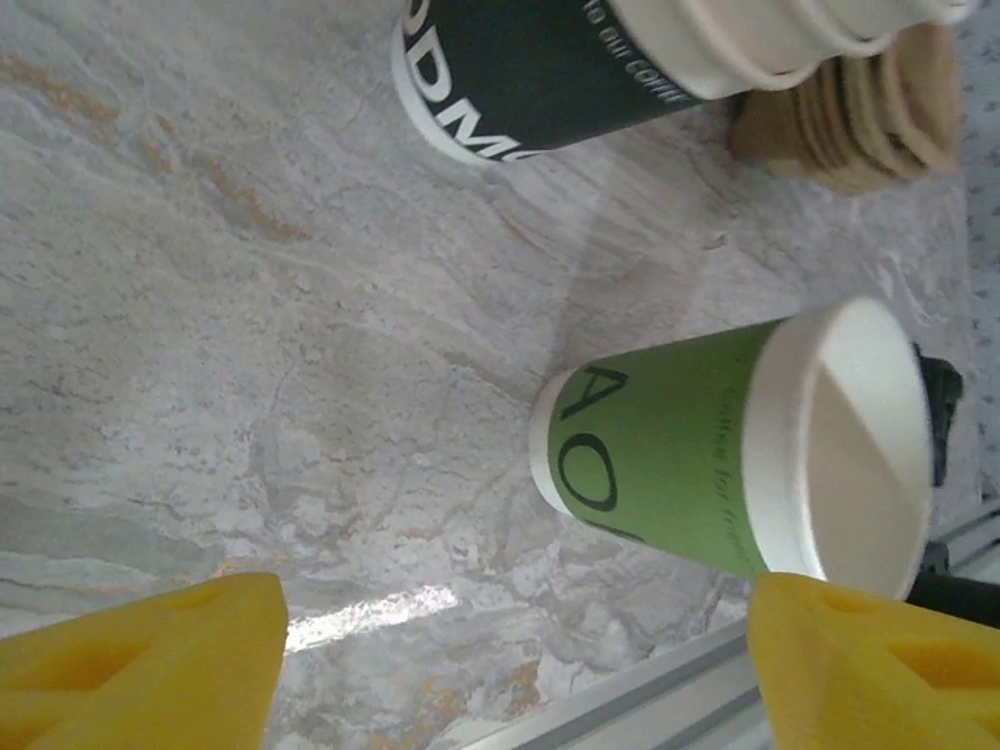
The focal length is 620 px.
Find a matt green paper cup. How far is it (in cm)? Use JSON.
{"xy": [747, 452], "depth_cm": 15.1}
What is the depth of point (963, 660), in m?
0.069
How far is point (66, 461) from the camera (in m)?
0.142
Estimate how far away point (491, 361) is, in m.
0.224
